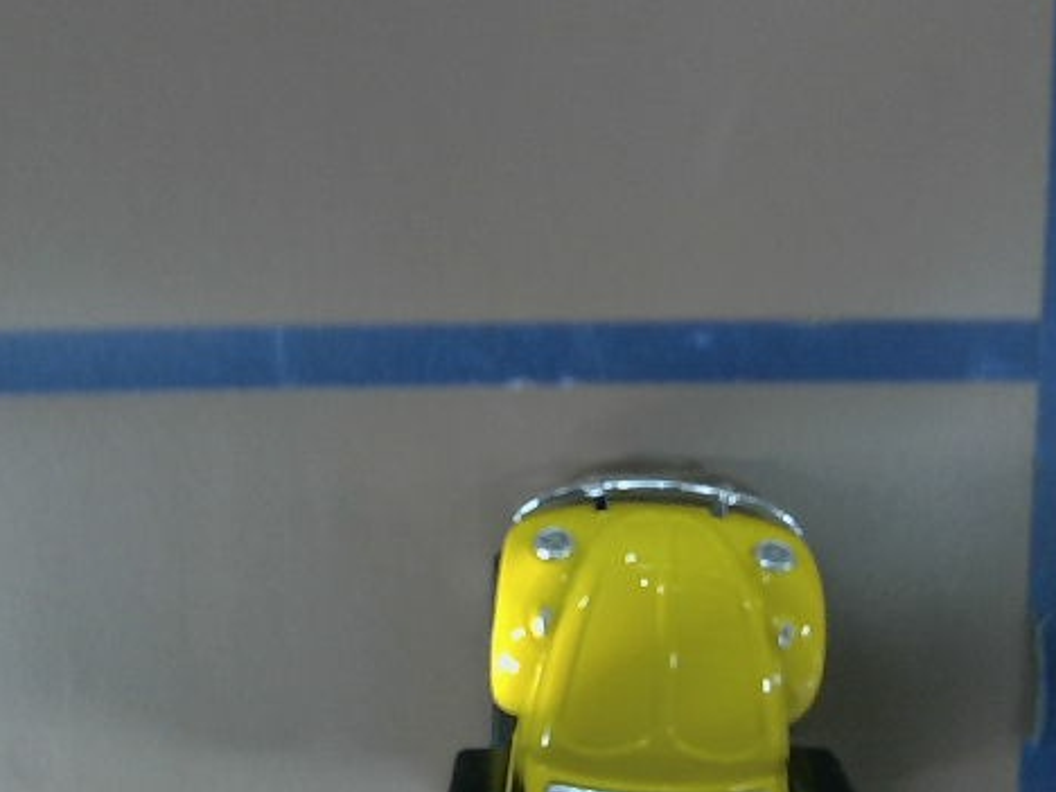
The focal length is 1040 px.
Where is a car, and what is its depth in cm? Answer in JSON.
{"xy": [657, 635], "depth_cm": 14.1}
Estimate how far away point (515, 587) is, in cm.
14.8
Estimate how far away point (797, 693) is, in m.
0.146
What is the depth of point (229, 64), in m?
0.158
